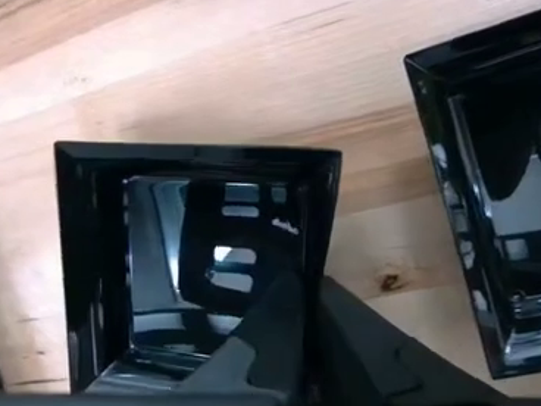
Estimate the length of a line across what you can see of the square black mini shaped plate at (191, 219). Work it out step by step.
Actual size ≈ 5.5 cm
Edges: (63, 266), (322, 266)
Size in pixels = 322 - 63 = 259 px
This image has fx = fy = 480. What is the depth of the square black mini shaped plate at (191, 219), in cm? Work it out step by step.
Distance = focal length · actual size / size in pixels = 480 · 5.5 / 259 = 10.2 cm
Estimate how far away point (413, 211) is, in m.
0.096
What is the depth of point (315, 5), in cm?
9.1
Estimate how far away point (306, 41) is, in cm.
9.3
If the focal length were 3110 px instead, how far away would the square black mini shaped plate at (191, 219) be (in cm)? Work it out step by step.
Distance = focal length · actual size / size in pixels = 3110 · 5.5 / 259 = 66.0 cm
